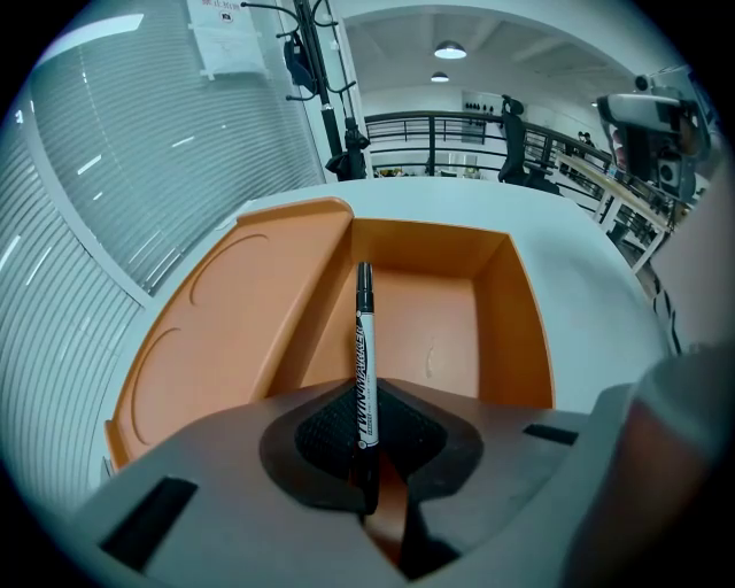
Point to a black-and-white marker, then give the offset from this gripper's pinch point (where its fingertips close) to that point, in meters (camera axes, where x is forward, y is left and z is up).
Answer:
[366, 361], offset (-0.015, 0.007, 0.015)

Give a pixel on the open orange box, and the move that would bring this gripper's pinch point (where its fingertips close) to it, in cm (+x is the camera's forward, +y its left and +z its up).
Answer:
(505,308), offset (-0.8, -9.0, 4.3)

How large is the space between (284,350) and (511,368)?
0.434ft

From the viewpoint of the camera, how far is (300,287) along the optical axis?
9.6 centimetres

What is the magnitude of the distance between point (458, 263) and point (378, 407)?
0.132 m

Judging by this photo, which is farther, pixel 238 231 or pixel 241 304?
pixel 238 231

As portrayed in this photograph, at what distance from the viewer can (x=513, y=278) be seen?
0.316ft

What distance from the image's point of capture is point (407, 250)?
0.495 feet

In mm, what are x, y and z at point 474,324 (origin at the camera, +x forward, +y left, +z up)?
(127, -89, -25)

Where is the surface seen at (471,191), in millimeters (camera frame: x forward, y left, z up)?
(291, -214, 209)

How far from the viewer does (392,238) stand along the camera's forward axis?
0.479 feet

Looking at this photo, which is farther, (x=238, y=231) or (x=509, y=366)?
(x=238, y=231)

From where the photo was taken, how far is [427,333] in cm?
13.0

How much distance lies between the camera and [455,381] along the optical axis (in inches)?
4.17

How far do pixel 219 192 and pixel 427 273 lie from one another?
0.716m

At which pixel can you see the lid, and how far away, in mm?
(234, 332), 85 mm

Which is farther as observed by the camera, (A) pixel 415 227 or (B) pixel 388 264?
(B) pixel 388 264

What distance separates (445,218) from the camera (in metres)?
0.241

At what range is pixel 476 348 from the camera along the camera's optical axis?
11.6 cm

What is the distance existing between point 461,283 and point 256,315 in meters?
0.166
